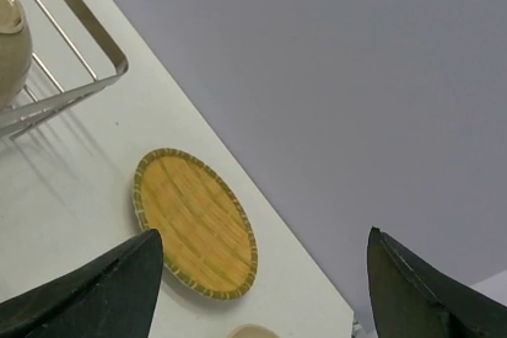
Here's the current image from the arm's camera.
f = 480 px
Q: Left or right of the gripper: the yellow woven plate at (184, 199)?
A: It's left for the yellow woven plate at (184, 199).
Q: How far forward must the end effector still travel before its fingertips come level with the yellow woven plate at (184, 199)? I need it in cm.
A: About 24.3 centimetres along the axis.
